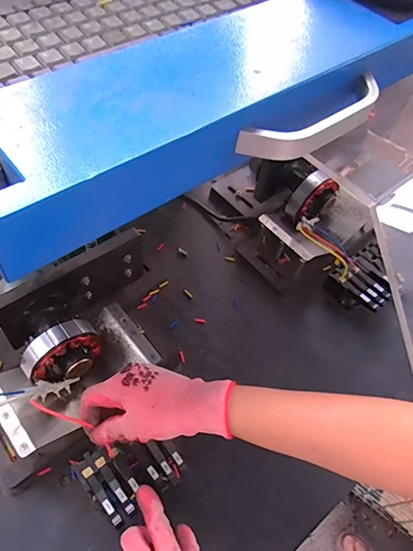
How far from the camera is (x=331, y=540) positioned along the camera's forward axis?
1106mm

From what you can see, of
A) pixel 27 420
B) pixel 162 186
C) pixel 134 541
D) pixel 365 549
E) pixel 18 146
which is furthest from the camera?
pixel 365 549

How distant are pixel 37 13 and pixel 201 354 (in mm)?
413

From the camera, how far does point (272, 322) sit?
0.595 meters

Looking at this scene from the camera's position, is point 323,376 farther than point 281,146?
Yes

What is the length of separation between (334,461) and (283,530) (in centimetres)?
17.8

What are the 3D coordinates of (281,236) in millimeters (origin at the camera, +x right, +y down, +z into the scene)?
(107, -56, 612)

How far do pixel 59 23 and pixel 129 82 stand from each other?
0.409 ft

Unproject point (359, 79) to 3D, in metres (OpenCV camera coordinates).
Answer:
(0.119, -0.152, 0.337)

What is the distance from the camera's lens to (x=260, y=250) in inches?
25.55

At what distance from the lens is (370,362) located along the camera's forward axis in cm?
57.0

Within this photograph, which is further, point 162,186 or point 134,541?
point 134,541

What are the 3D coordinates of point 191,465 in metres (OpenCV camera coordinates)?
(-0.018, 0.217, 0.465)

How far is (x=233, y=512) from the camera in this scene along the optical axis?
0.452 metres

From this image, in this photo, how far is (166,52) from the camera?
0.289 meters

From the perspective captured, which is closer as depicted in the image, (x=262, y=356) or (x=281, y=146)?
(x=281, y=146)

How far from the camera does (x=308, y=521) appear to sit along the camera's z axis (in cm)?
46.1

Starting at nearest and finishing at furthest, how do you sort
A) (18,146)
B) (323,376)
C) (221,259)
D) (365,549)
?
(18,146), (323,376), (221,259), (365,549)

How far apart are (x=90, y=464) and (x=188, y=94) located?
0.376 meters

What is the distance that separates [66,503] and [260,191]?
0.506m

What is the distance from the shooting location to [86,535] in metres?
0.432

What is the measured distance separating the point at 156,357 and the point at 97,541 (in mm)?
205

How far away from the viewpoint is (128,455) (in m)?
0.443
